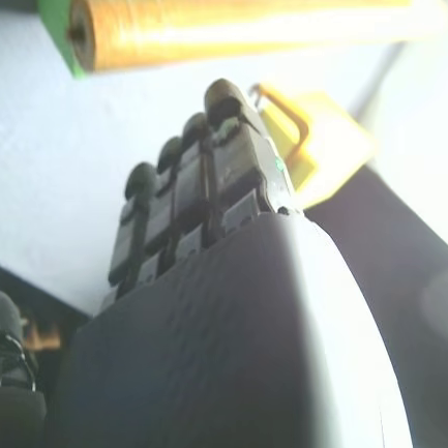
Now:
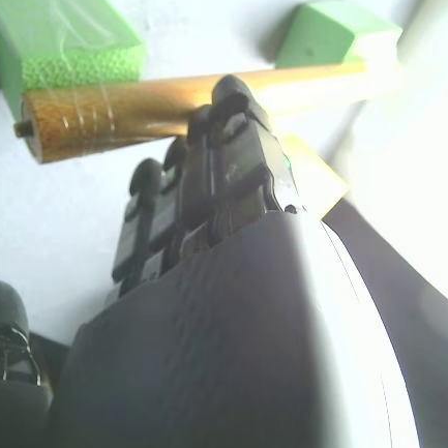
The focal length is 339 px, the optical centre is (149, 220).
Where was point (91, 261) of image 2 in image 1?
[114, 220]
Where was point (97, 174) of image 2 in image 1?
[126, 122]
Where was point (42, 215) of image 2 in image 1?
[70, 165]
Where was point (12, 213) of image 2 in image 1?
[42, 161]
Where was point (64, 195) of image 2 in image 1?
[93, 143]
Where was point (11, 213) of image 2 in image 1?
[41, 160]
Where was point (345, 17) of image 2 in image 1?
out of view
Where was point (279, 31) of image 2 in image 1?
out of view
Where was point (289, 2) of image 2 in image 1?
out of view
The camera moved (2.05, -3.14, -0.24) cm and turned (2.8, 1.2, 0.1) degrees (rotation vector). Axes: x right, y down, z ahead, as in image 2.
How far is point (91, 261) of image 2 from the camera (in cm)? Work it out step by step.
Match in image 1: (114, 220)
Lens distortion: small
Without the rotation = (114, 220) rotated by (-2.8, -1.2, -0.1) degrees = (107, 237)
Shift in y = 237 - 261 = -24 px
Pixels from centre = 237 - 220 = 17 px
Depth = (focal length × move down - pixels from centre × move ahead) / shift = (339 × (-3.14) - 17 × (-0.24)) / (-24) = (-1064.46 - (-4.08)) / (-24) = -1060.38 / (-24) = 44.2 cm
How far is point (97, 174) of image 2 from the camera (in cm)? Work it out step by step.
Match in image 1: (126, 122)
Lens distortion: small
Without the rotation = (126, 122) rotated by (-2.8, -1.2, -0.1) degrees = (119, 140)
Shift in y = 140 - 174 = -34 px
Pixels from centre = 140 - 220 = -80 px
Depth = (focal length × move down - pixels from centre × move ahead) / shift = (339 × (-3.14) - (-80) × (-0.24)) / (-34) = (-1064.46 - 19.2) / (-34) = -1083.66 / (-34) = 31.9 cm
